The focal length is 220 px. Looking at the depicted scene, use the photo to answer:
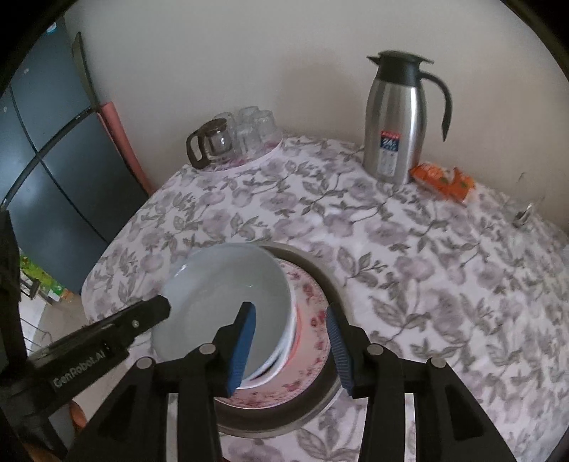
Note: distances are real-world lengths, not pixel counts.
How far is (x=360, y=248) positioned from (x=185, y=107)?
857 mm

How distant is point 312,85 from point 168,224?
1.677ft

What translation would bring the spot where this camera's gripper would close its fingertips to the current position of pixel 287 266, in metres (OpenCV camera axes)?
(-0.003, -0.018, 0.134)

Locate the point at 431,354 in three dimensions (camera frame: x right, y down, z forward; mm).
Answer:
(189, 138, 218)

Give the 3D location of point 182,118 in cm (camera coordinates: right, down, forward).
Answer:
(-45.6, -56.8, 73.4)

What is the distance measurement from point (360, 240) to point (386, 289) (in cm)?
9.3

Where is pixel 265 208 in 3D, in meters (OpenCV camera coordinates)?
(-0.045, -0.080, 0.414)

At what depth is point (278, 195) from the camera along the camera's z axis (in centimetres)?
43.0

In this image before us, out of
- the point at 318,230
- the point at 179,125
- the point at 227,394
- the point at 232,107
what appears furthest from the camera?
the point at 179,125

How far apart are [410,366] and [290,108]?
2.193 feet

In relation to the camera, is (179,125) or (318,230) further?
(179,125)

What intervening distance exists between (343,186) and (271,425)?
1.374 feet

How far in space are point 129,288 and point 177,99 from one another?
0.775 meters

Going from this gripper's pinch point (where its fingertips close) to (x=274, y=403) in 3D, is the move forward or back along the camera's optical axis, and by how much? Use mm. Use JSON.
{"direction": "forward", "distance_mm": 44}

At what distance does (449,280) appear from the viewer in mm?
271

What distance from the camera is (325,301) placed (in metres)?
0.226

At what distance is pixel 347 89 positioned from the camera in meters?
0.431

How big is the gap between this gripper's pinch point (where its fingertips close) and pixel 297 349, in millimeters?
120

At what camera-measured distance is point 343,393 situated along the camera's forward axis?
21.5 cm

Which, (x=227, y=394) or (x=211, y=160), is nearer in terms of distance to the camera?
(x=227, y=394)

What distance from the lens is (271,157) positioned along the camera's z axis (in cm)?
52.7

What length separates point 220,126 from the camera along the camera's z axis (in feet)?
1.573

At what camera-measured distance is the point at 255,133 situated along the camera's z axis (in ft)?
1.554

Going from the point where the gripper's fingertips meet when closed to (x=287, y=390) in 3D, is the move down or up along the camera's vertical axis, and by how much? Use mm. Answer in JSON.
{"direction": "down", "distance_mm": 104}

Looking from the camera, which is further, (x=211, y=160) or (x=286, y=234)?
(x=211, y=160)

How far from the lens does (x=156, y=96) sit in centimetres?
66.7

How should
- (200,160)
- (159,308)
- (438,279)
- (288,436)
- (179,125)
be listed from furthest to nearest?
(179,125)
(200,160)
(438,279)
(288,436)
(159,308)
